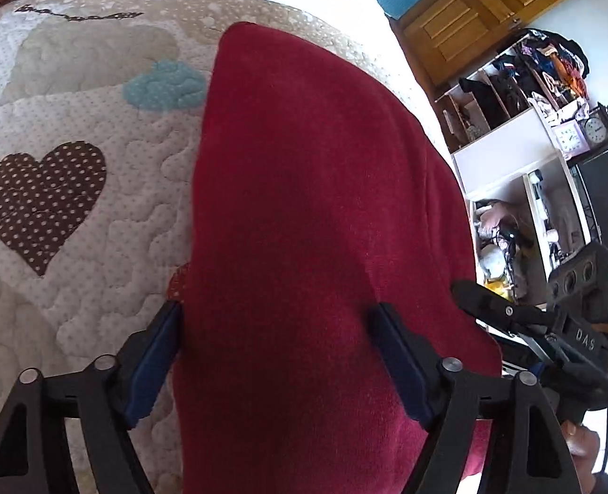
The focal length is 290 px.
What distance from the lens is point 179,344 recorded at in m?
0.099

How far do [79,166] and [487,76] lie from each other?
214.1 cm

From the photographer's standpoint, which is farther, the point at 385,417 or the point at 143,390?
the point at 385,417

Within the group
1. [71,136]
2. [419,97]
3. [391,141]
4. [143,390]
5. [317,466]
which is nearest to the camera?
[143,390]

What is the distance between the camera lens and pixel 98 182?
0.122m

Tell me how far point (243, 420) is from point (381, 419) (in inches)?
2.28

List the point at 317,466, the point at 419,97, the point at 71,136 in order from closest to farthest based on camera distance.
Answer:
the point at 317,466 → the point at 71,136 → the point at 419,97

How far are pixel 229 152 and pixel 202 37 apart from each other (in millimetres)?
155

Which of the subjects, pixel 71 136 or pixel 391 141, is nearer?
pixel 71 136

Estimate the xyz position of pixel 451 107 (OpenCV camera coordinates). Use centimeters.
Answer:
(108.3, -97.5, 172.1)

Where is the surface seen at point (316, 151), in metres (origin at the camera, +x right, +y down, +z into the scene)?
(0.007, -0.046, 0.134)

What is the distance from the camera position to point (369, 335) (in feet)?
0.378

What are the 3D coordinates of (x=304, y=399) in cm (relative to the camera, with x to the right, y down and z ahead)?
(0.1, 5.7, 9.8)

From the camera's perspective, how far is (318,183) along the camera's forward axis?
128 mm

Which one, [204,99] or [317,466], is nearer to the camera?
[317,466]

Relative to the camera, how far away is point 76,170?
0.381 feet

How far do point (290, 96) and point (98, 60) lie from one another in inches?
5.55

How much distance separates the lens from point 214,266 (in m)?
0.109

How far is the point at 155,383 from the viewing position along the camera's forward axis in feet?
0.246

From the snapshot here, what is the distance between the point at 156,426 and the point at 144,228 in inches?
4.06

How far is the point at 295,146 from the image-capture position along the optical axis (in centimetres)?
12.9

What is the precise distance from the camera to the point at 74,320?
10.2 centimetres
